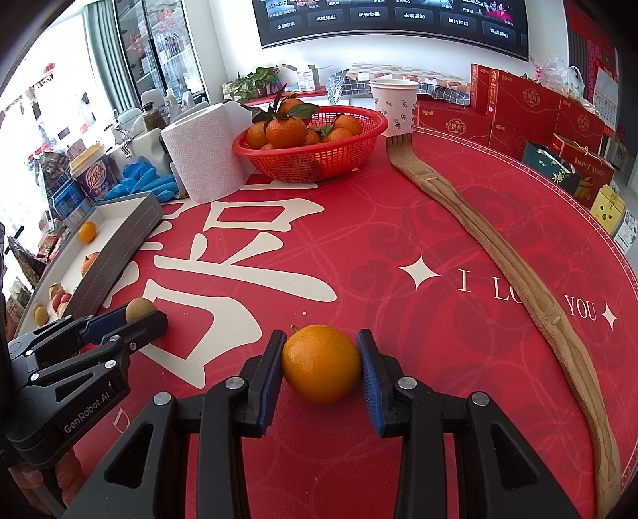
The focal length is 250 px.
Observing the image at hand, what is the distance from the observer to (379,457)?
0.09 meters

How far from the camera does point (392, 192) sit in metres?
0.21

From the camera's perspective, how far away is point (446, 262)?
15.5cm

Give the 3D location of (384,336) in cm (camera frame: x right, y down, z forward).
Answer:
(3.4, 3.5, 12.9)

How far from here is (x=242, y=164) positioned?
25.1 centimetres

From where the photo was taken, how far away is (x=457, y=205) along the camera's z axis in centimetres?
17.9

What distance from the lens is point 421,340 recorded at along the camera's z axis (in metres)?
0.12

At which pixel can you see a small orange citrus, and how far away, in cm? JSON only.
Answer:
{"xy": [321, 362], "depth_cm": 9.3}

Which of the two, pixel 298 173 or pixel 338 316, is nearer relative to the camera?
pixel 338 316

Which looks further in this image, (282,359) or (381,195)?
(381,195)

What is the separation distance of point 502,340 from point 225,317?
0.569 ft

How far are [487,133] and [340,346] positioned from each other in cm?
138.2

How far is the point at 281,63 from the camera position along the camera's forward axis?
1.32 m

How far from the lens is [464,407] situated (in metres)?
0.07

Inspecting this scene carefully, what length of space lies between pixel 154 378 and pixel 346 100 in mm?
1627

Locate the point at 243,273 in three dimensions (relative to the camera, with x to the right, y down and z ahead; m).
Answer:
(-0.057, 0.000, 0.173)

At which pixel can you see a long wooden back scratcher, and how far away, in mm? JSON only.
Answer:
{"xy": [499, 248], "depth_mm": 145}

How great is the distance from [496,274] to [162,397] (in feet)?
0.65

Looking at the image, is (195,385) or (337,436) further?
(195,385)
